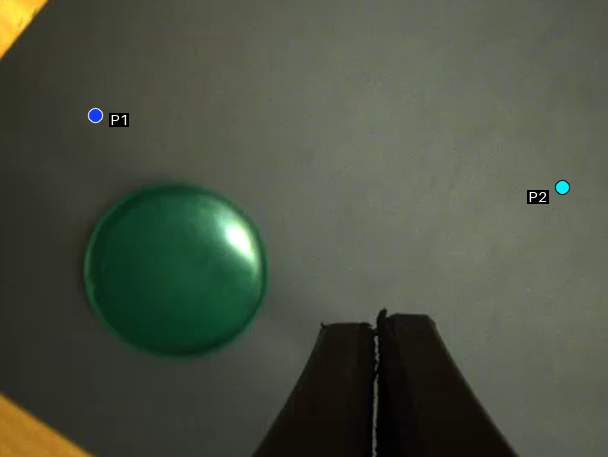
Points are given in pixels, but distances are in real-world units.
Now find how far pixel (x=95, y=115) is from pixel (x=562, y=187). Roughly 206 mm.
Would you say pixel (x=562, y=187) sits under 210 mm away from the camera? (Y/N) N
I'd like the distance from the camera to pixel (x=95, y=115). It's roughly 405 mm from the lens.
